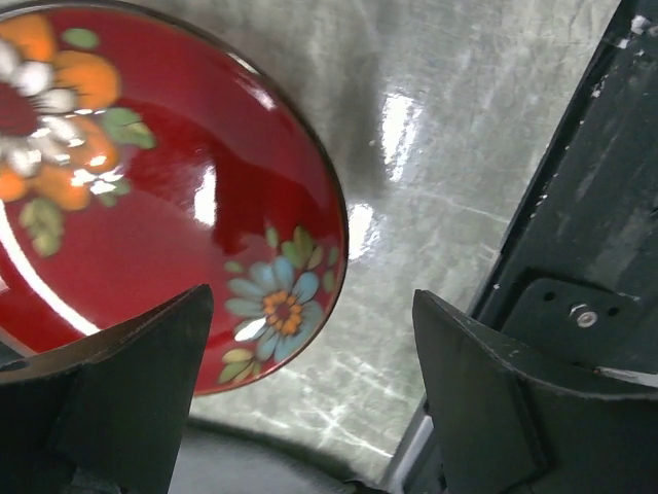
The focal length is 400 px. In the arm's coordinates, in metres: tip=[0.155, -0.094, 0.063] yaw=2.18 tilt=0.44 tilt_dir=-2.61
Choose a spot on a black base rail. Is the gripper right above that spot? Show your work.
Black base rail: at (586, 237)
Going straight down, the gripper lands at: (312, 268)
Offset right in the image ≈ 0.142 m
Offset up in the image ≈ -0.003 m
Image right, in the arm's axes = (cos(yaw), sin(yaw)) = (cos(2.18), sin(2.18)) = (-0.572, 0.820)
Image up, in the arm's axes = (-sin(yaw), cos(yaw)) = (-0.820, -0.572)
Move = offset right * image right + offset up * image up = 0.142 * (-0.572, 0.820) + (-0.003) * (-0.820, -0.572) = (-0.079, 0.118) m
Target = tip + move = (0.155, -0.094) + (-0.079, 0.118) = (0.076, 0.024) m
Distance to move = sqrt((-0.079)^2 + 0.118^2) = 0.142 m
Lined up (within 0.02 m)? 0.142 >= 0.02, so no
